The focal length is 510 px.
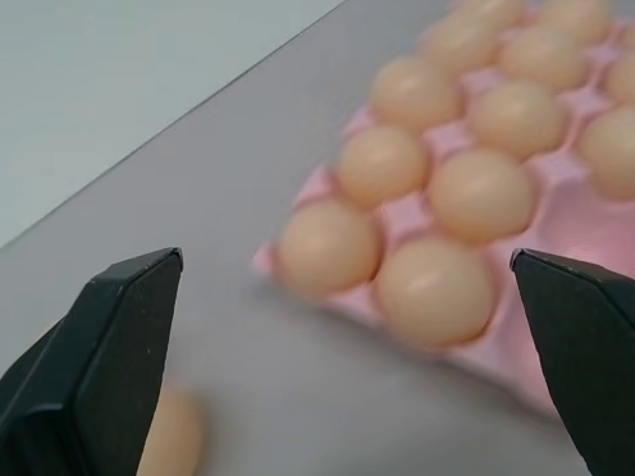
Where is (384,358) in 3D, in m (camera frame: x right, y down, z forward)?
(0.025, 0.045, 0.189)

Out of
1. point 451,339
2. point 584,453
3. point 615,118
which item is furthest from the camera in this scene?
point 615,118

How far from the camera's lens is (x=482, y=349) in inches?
6.20

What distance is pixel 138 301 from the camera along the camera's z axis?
78 mm

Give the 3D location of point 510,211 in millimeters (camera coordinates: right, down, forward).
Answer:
(69, -9, 183)

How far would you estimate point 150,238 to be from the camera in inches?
9.38

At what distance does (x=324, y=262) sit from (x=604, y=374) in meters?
0.11

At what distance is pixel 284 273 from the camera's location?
18.7 cm

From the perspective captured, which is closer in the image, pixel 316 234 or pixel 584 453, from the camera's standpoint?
pixel 584 453

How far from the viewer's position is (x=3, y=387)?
0.201ft

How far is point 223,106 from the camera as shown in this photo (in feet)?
0.99

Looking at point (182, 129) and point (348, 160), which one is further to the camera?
point (182, 129)

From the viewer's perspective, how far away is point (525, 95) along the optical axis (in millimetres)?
210

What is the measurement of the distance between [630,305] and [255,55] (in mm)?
303

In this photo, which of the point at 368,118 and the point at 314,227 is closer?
the point at 314,227

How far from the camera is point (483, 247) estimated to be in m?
0.18

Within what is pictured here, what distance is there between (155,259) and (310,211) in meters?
0.10

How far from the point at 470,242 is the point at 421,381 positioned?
2.08 inches

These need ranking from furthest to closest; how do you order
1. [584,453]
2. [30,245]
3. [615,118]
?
[30,245]
[615,118]
[584,453]

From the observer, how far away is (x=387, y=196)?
0.653 ft

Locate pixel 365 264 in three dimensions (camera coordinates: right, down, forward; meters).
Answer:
(0.017, 0.009, 0.181)
